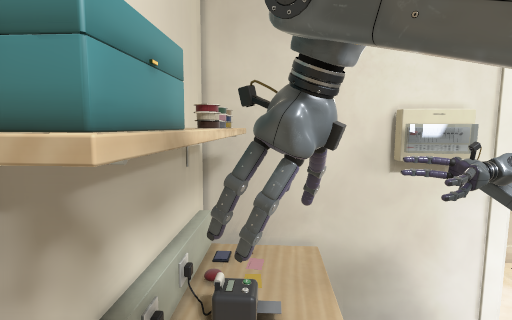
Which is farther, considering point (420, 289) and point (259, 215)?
point (420, 289)

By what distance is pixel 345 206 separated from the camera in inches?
58.78

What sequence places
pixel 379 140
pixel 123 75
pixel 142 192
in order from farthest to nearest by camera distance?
pixel 379 140, pixel 142 192, pixel 123 75

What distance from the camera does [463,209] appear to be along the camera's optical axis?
145.7 cm

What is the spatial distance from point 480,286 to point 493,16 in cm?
180.2

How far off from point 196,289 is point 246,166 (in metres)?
0.873

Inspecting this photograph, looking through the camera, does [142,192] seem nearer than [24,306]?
No

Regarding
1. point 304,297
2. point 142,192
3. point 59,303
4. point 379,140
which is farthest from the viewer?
point 379,140

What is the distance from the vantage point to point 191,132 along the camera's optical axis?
0.457m

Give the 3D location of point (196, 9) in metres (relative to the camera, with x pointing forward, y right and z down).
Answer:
(1.367, -0.272, -0.688)

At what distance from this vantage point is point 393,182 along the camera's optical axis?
146.4 cm

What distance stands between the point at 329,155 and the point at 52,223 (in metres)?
1.205

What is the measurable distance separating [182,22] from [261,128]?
1.016 m

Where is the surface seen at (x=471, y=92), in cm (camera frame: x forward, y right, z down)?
(139.5, 100.5, -31.5)

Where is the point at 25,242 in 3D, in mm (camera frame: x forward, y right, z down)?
(444, -342, 122)

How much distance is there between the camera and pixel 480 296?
1498 mm

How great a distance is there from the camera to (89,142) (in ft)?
0.698

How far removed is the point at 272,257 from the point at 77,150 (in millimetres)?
1212

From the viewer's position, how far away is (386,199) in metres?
1.476

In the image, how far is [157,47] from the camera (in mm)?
380

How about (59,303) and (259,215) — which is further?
(59,303)

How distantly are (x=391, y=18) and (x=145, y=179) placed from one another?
78.5cm

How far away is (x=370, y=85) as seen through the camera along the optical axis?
4.663ft
